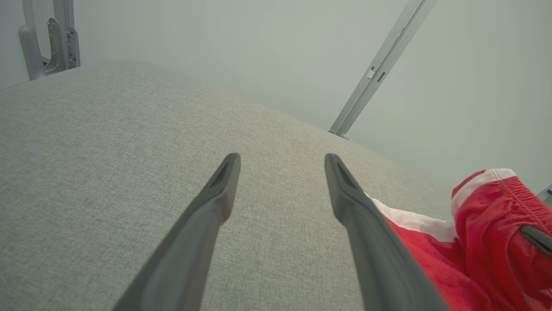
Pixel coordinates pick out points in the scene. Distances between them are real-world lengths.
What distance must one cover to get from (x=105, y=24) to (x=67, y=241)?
0.84 m

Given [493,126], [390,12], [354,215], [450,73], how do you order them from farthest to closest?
[493,126], [450,73], [390,12], [354,215]

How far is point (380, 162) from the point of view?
44.4cm

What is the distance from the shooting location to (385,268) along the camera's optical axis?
0.06m

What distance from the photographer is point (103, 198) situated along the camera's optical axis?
178 mm

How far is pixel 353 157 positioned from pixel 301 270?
0.27m

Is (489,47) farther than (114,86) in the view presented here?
Yes

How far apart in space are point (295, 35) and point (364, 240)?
0.71 meters

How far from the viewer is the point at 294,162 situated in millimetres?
313

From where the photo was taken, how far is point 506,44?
0.61 m

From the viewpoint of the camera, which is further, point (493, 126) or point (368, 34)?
point (493, 126)

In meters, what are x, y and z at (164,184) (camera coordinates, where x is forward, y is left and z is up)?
(0.208, 0.111, -0.036)

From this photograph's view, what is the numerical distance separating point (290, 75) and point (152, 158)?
1.950 ft

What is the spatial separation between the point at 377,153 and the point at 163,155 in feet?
1.44

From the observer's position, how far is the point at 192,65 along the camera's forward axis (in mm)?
732

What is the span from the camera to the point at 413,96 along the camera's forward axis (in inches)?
28.79

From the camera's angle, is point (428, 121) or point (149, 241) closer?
point (149, 241)

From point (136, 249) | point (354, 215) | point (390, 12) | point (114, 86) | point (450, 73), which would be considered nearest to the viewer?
point (354, 215)

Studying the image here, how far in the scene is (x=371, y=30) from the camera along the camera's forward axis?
2.073 ft

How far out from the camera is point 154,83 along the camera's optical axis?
35.3 cm

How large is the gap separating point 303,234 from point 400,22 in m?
0.70

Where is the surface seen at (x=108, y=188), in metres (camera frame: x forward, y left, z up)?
(0.185, 0.152, -0.036)

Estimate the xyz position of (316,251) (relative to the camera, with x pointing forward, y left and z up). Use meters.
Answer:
(0.213, -0.042, -0.106)
